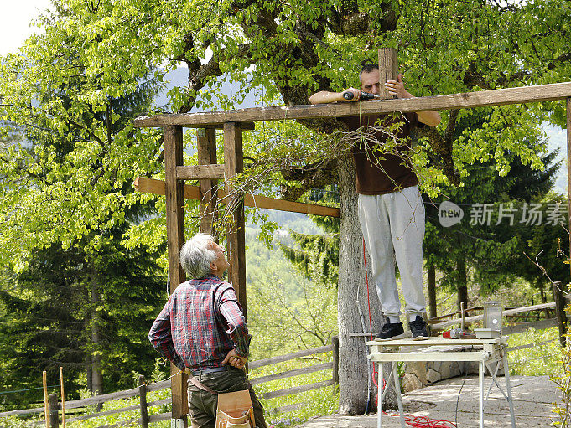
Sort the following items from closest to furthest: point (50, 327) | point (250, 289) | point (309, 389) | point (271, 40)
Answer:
point (271, 40), point (309, 389), point (50, 327), point (250, 289)

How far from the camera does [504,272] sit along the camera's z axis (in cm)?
3097

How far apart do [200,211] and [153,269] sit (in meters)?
27.0

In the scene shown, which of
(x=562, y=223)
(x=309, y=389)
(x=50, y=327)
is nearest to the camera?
(x=562, y=223)

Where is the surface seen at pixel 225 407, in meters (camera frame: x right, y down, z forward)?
(-0.29, 0.94, 6.11)

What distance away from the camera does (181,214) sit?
9.20m

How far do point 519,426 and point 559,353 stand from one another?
30.6 ft

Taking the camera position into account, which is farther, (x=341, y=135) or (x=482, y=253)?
(x=482, y=253)

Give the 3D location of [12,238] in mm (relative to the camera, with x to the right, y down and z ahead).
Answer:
(-4012, 358, 18543)

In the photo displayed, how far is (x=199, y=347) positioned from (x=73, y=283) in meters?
30.6

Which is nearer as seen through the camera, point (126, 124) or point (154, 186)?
point (154, 186)

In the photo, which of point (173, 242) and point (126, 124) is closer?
point (173, 242)

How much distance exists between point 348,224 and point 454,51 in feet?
7.56

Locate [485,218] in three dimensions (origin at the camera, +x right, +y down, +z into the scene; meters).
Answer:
(4.83, 0.10, 30.33)

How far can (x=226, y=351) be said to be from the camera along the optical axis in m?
6.16

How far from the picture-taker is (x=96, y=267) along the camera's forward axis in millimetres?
34516

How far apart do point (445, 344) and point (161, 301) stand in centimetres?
3030

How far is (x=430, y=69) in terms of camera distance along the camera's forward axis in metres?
13.5

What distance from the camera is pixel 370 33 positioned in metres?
16.3

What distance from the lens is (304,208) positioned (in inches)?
513

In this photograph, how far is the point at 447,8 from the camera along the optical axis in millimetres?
14573

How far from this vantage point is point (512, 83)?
15.6m

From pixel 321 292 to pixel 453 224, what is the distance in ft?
24.4
